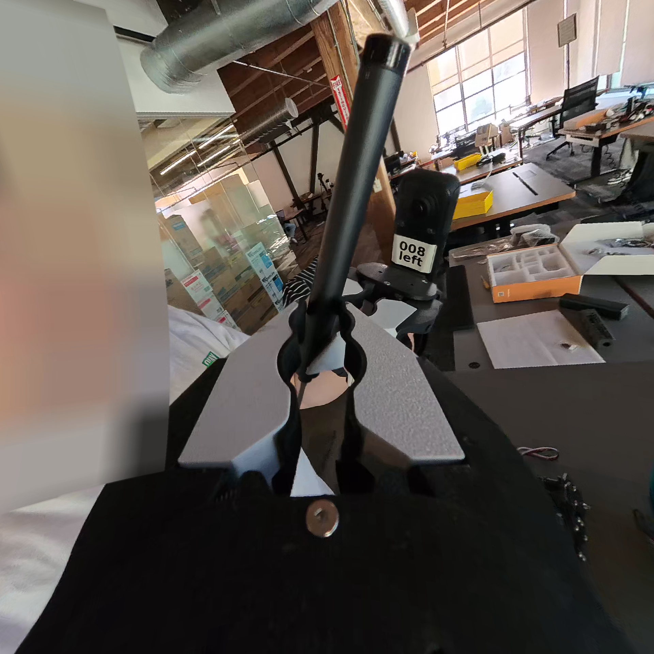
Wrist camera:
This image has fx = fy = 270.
Where along the depth axis is the point at <387, 346>, counting from the camera?

approximately 0.10m

Where along the depth axis is the point at <589, 12>, counting from the camera?

approximately 4.75m

Where along the depth axis is the point at <508, 446>, counting from the camera?

approximately 0.07m

Where along the depth axis is the point at <636, 452>, counting from the camera?

approximately 0.33m

Where along the depth axis is the point at <227, 228>, counting from the camera?

approximately 2.99m

Where along the depth axis is the point at <214, 128>, counting from the camera?

approximately 3.05m

What is the distance between the camera and the point at <299, 7>?

approximately 1.91m

